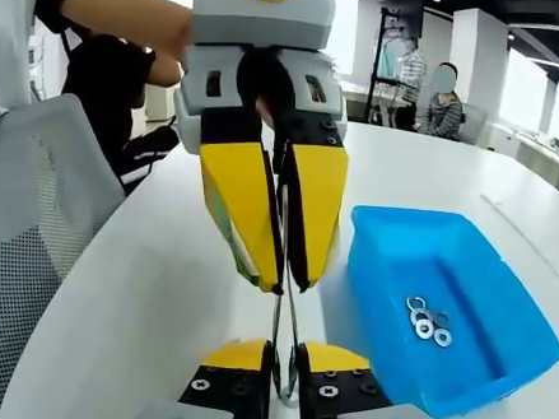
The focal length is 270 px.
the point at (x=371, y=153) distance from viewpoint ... 516 mm.
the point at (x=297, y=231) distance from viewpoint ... 79 mm.
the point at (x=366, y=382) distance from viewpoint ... 69 mm.
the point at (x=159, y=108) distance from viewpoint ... 3621 mm.
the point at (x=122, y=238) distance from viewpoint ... 231 mm.
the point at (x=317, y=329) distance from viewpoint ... 167 mm.
